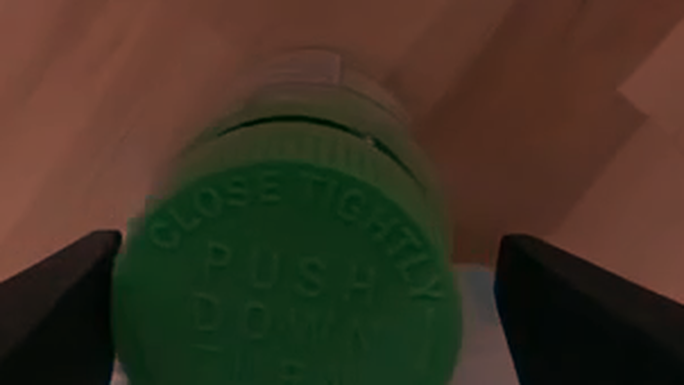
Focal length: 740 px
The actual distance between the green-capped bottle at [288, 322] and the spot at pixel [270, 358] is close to 5 mm.
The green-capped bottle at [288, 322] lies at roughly 92 mm from the camera.
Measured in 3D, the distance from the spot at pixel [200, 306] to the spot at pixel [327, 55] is 102 mm.
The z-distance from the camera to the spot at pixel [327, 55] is 180 mm.
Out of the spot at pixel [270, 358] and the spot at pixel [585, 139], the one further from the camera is the spot at pixel [585, 139].
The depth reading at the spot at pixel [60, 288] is 81 mm.
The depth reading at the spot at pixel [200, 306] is 91 mm.
